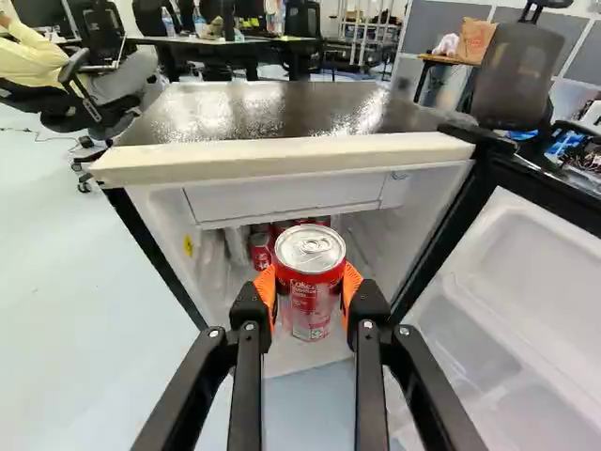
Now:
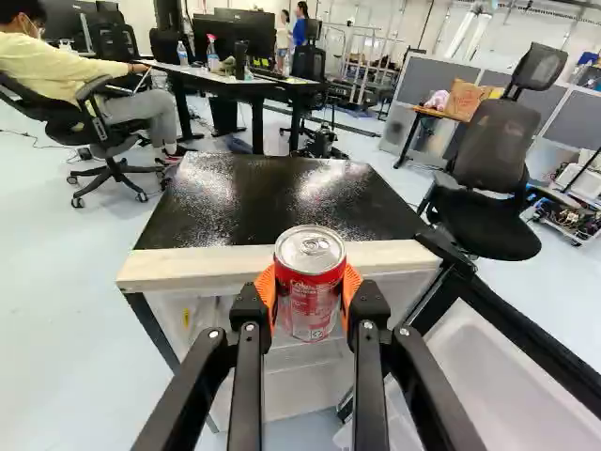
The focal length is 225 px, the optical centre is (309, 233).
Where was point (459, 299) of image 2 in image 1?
[498, 187]
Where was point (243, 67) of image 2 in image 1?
[232, 28]
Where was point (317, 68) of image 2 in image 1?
[312, 23]
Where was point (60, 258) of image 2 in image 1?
[74, 241]
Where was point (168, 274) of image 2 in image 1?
[150, 163]
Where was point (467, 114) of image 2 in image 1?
[480, 55]
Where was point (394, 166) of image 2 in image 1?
hidden
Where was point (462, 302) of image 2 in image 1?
[502, 190]
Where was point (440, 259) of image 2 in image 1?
[472, 146]
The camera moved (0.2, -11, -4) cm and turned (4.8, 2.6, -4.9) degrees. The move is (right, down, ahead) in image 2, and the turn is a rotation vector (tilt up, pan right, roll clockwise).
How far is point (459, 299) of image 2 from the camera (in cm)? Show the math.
In image 1: (498, 187)
Lens distortion: small
Corrected for the turn = (498, 187) rotated by (-4.8, -2.6, 4.9) degrees = (482, 223)
Shift in y = 223 - 299 = -76 px
Pixels from centre = 223 - 233 = -10 px
Depth = (focal length · move down - pixels from centre · move ahead) / shift = (225 · (-11) - (-10) · (-4)) / (-76) = (-2475 - 40) / (-76) = -2515 / (-76) = 33.1 cm
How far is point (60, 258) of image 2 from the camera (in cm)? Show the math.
In image 1: (74, 241)
Lens distortion: too large to triangulate
Depth ≈ 117.1 cm
